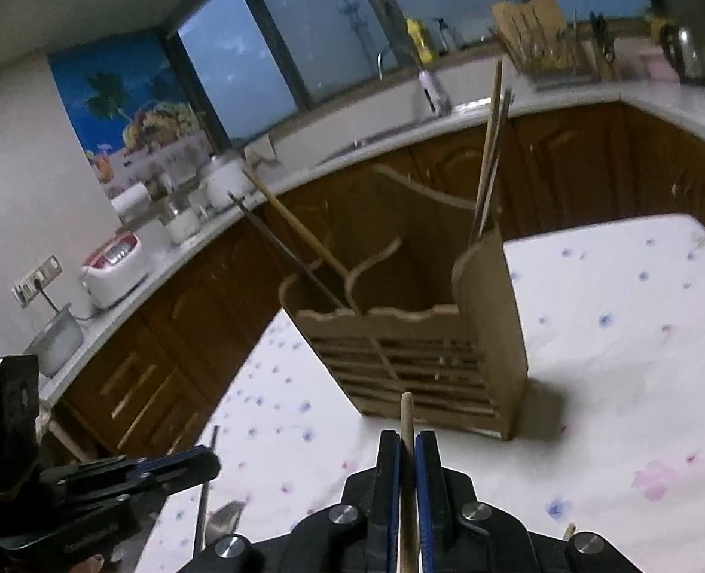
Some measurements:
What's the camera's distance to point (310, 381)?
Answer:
About 0.39m from the camera.
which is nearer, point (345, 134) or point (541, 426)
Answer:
Point (541, 426) is closer.
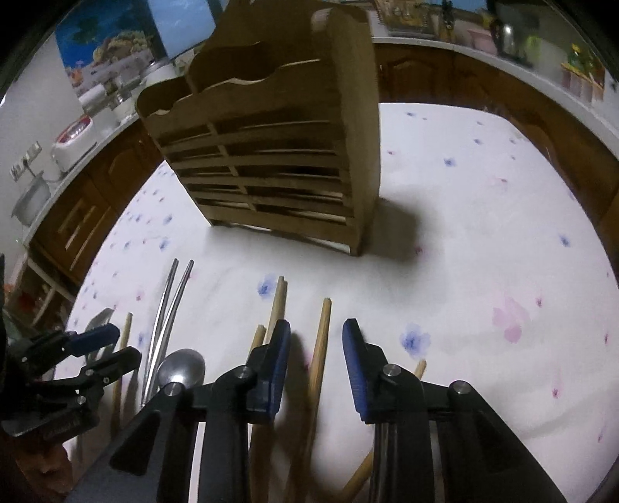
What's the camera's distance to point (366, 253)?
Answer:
About 0.15m from the camera.
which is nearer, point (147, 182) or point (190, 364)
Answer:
Point (190, 364) is closer.
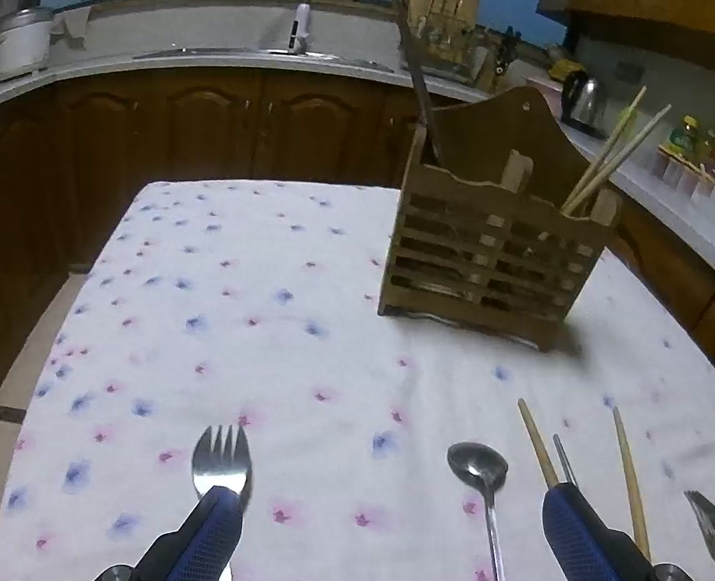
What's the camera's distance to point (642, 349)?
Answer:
About 0.36m from the camera.
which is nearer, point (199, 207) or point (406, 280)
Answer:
Point (406, 280) is closer.
